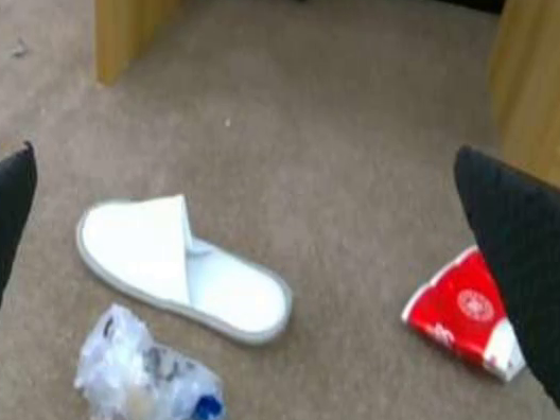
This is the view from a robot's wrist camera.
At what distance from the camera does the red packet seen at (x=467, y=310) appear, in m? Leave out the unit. 0.621
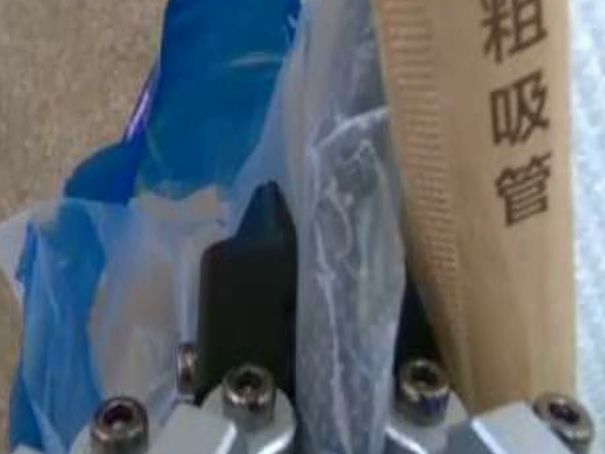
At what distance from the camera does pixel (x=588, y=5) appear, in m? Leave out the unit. 0.112
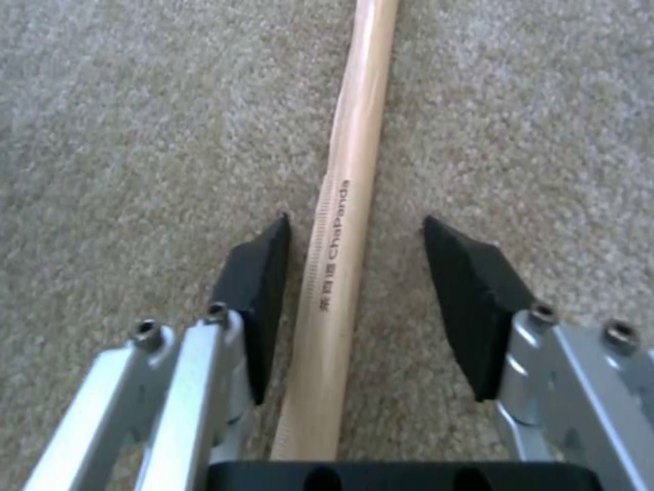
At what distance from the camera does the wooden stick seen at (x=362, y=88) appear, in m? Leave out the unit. 0.138
